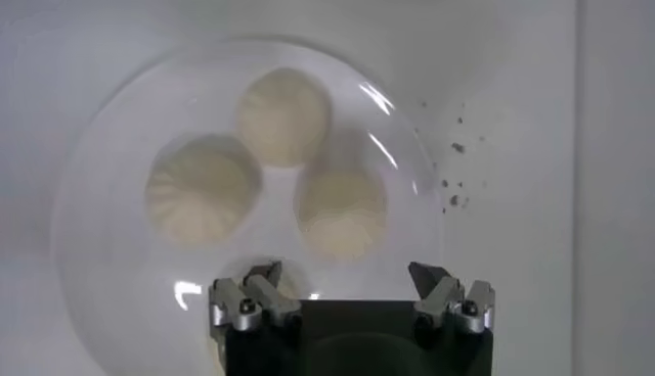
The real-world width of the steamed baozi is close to 8.1 centimeters.
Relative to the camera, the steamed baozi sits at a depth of 30.4 centimeters.
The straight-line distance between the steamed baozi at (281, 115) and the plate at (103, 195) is 15.7 centimeters.
